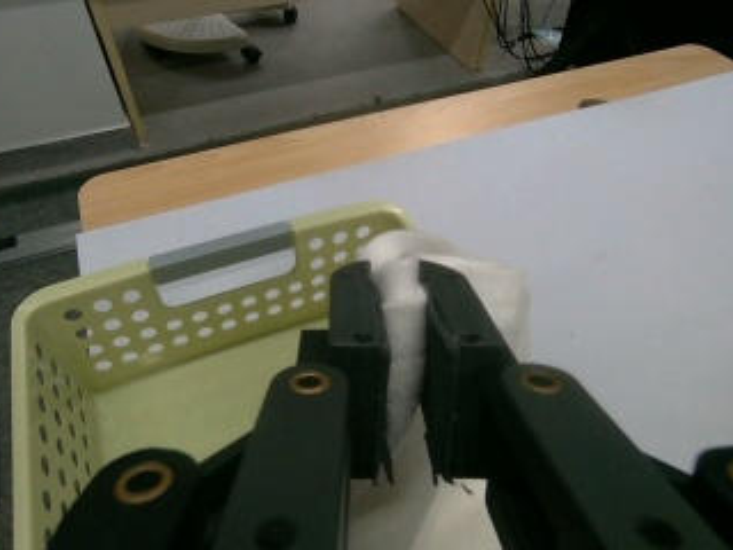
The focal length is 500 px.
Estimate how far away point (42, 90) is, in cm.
119.4
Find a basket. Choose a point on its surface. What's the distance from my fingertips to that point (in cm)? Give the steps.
Where the fingertips would meet: pixel (384, 308), depth ≈ 11.4 cm
Basket: pixel (143, 372), depth ≈ 30.3 cm
Ahead = object depth − fingertip depth = 30.3 − 11.4 = 18.9 cm
Right of the fingertips ≈ -13.1 cm
Down from the fingertips ≈ 5.2 cm
Straight-line distance = √(ahead² + right² + down²) = √(18.9² + (-13.1)² + 5.2²) = 23.6 cm
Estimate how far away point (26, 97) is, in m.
1.187
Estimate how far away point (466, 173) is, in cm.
44.5
